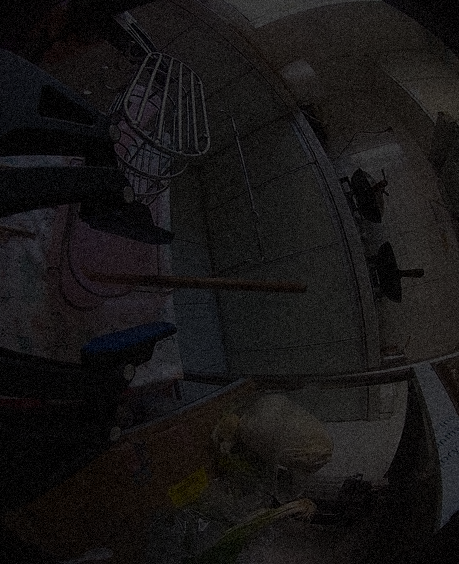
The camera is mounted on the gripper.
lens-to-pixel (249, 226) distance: 1.050 m
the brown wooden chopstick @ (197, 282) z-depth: 0.117 m
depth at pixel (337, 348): 0.769 m
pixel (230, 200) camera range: 1.130 m
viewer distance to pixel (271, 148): 0.965 m
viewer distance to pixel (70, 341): 0.213 m
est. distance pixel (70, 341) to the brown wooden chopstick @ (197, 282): 0.216 m
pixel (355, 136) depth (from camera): 1.119 m
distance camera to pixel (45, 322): 0.198 m
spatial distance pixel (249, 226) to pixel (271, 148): 0.448 m
